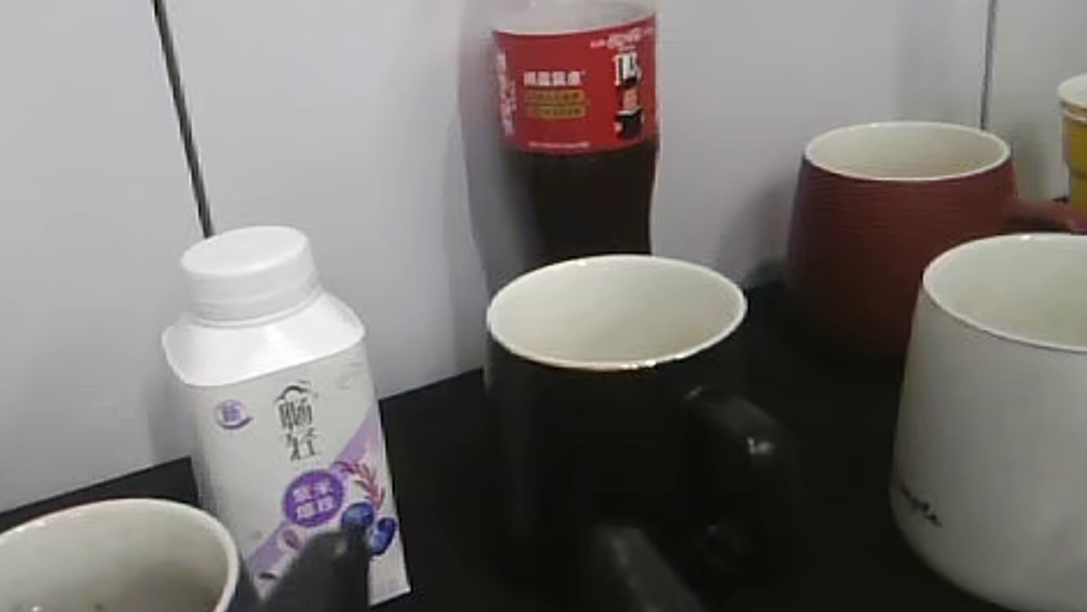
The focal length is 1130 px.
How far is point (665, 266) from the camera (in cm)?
38.0
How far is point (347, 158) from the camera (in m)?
0.461
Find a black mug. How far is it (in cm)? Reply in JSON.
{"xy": [608, 419], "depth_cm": 32.7}
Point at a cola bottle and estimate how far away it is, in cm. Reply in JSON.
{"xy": [571, 58], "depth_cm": 41.0}
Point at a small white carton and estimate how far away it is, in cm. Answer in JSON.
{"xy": [282, 419], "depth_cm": 33.1}
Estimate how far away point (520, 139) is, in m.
0.433
